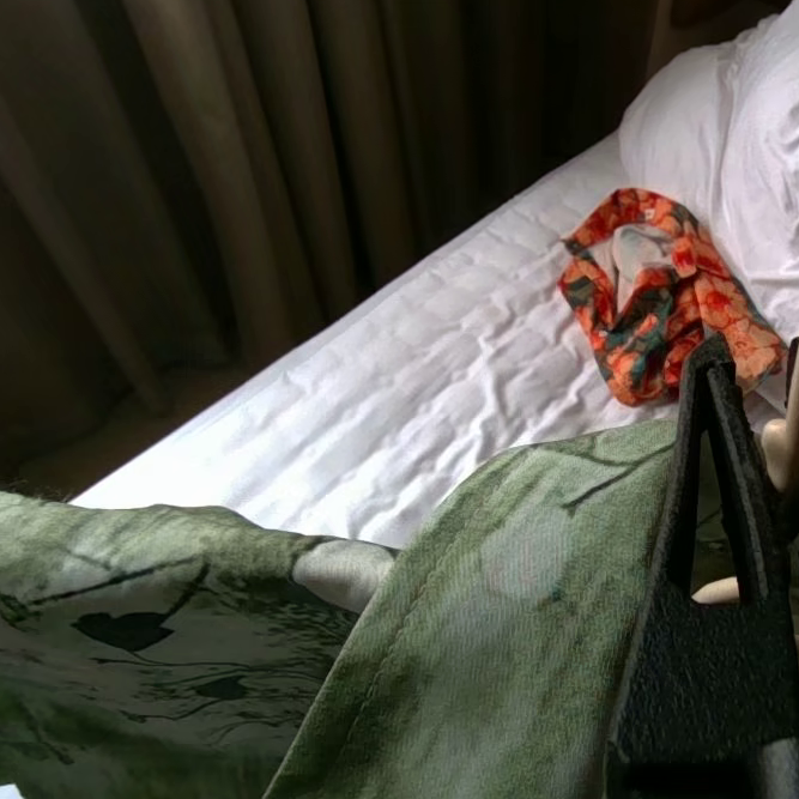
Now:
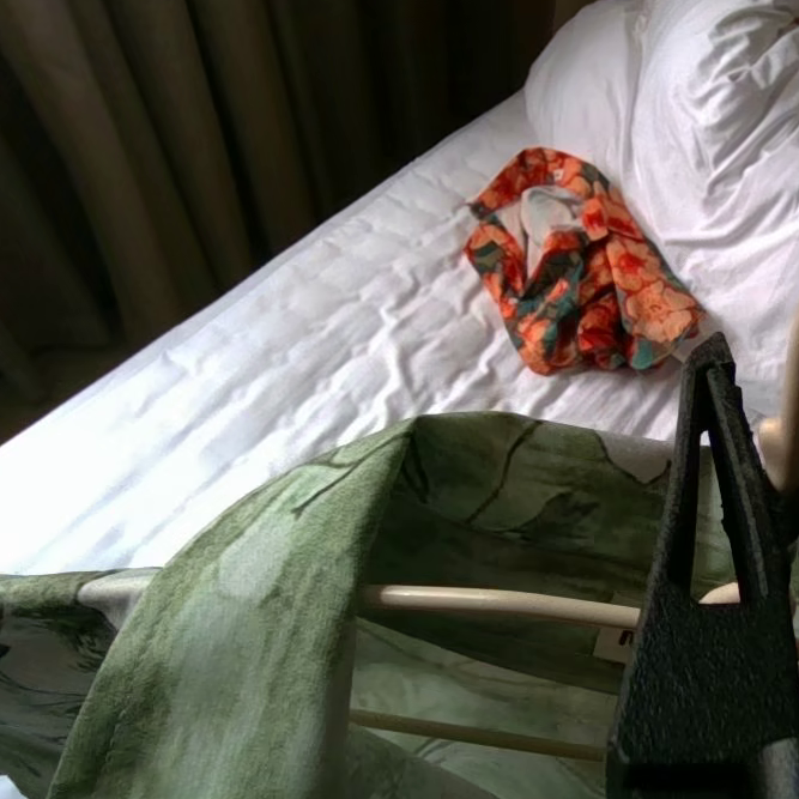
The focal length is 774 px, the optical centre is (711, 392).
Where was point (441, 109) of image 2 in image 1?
[535, 150]
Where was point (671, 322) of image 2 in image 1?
[755, 359]
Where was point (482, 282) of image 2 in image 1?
[574, 314]
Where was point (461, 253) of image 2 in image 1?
[555, 286]
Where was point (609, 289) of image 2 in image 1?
[696, 325]
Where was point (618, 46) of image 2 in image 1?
[711, 92]
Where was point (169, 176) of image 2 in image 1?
[289, 210]
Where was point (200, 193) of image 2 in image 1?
[315, 226]
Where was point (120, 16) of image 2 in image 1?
[259, 66]
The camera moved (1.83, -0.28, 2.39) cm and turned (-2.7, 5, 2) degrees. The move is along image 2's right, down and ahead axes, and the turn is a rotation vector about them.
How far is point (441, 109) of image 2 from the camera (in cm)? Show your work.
Same point in image 1: (535, 150)
Lens distortion: small
Corrected for the turn = (535, 150) rotated by (2.7, -5, -2) degrees = (449, 111)
Disparity in x = 449 − 441 = 8 px, too small to triangulate
Estimated depth ≈ 205.5 cm
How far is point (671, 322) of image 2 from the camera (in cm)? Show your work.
Same point in image 1: (755, 359)
Lens distortion: small
Corrected for the turn = (755, 359) rotated by (2.7, -5, -2) degrees = (686, 322)
Disparity in x = 686 − 671 = 15 px
Pixels from centre = 686 − 711 = -25 px
Depth = (focal length × move right − pixels from centre × move ahead) / disparity = (774 × 1.83 − (-25) × 2.39) / 15 = (1416.42 − (-59.75)) / 15 = 1476.17 / 15 = 98.4 cm
